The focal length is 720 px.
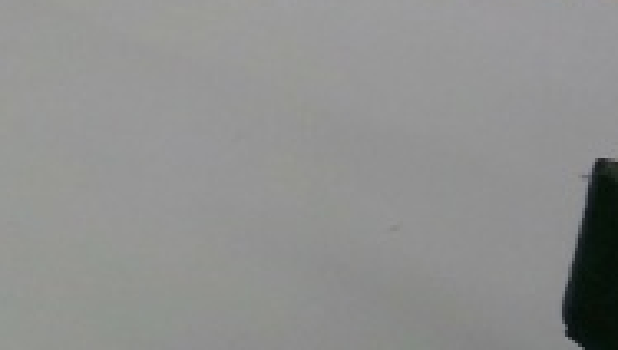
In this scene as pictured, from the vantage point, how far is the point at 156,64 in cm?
34.3

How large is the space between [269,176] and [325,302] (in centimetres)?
6.3

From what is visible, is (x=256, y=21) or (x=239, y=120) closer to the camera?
(x=239, y=120)

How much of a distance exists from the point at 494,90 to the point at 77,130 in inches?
7.37

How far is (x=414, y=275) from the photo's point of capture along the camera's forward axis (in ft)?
0.861

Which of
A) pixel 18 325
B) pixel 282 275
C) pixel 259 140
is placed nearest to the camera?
pixel 18 325

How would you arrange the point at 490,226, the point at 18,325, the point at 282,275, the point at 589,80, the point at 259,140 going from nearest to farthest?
the point at 18,325
the point at 282,275
the point at 490,226
the point at 259,140
the point at 589,80

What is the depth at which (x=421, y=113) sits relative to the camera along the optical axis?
0.330m

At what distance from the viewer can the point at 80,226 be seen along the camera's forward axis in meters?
0.262

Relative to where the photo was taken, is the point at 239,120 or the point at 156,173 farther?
the point at 239,120

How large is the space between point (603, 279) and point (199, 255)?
0.178 m

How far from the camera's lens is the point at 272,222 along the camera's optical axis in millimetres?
274

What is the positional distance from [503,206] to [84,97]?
183mm

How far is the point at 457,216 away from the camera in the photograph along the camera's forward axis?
0.286 metres

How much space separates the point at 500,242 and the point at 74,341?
154 millimetres

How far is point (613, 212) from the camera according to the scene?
0.312 ft

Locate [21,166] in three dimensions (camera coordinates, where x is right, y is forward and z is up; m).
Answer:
(-0.119, 0.282, 0.003)

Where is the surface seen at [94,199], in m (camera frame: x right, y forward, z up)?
(-0.084, 0.273, -0.010)

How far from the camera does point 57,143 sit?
0.966ft

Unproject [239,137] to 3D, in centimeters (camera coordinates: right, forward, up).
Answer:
(-3.0, 30.9, 1.6)

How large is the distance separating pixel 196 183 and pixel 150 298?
2.31 inches

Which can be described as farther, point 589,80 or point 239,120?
point 589,80

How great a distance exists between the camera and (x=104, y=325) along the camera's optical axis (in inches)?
9.16
